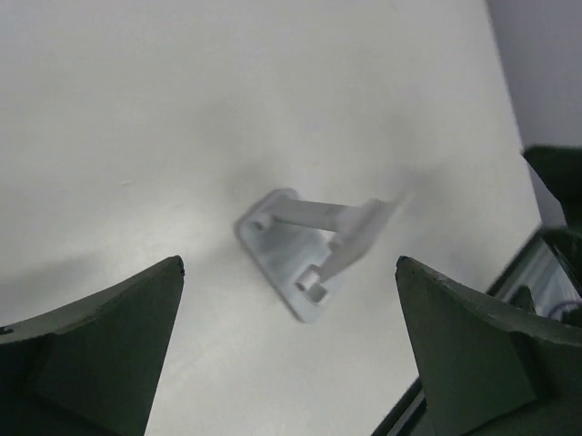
[INFO] depth of point (378, 107) (millimetres): 400
[INFO] point (187, 363) or the stand at (289, 263) in front: point (187, 363)
[INFO] camera range to point (129, 399) (millimetres): 101
[INFO] distance camera to point (202, 314) (millimetres): 256
